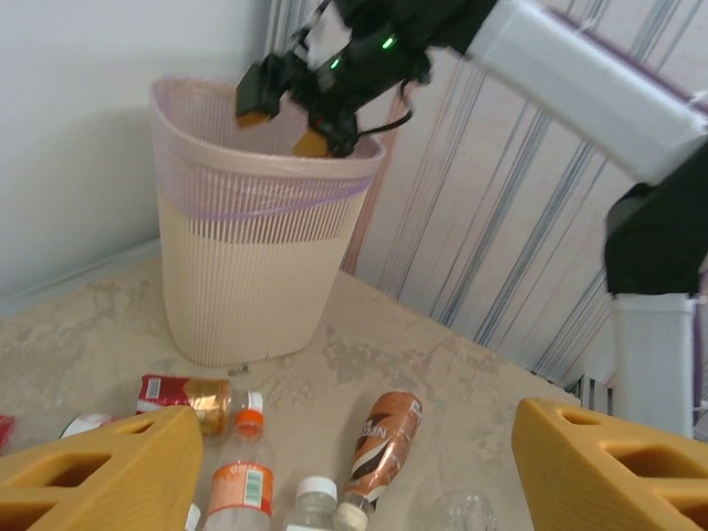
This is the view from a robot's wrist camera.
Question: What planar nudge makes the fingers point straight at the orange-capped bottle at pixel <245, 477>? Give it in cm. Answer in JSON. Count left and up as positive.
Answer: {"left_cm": 9.7, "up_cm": -27.2}

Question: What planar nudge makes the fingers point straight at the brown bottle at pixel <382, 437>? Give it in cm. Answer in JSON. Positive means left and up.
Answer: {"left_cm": -3.3, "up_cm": -30.3}

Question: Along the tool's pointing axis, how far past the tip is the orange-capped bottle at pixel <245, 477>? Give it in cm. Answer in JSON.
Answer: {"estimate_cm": 19.3}

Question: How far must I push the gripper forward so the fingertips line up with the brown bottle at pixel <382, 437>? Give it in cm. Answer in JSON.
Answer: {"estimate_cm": 26.7}

